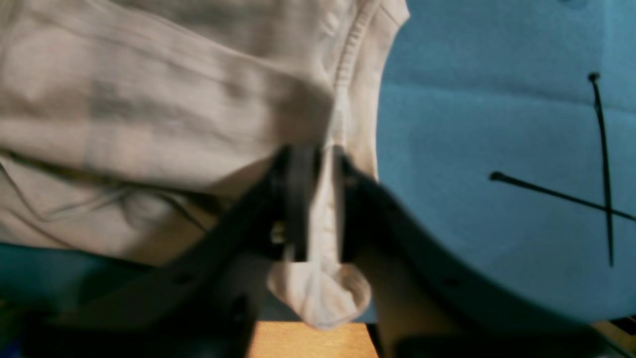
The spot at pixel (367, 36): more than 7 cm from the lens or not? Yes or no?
yes
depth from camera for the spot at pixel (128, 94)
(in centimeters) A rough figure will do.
roughly 12 cm
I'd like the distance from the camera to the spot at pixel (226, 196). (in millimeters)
roughly 133 mm
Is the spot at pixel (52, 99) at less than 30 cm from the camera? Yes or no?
yes
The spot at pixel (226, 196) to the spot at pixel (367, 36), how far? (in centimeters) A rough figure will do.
roughly 12 cm
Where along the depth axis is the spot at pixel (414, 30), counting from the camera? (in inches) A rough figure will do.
roughly 6 in
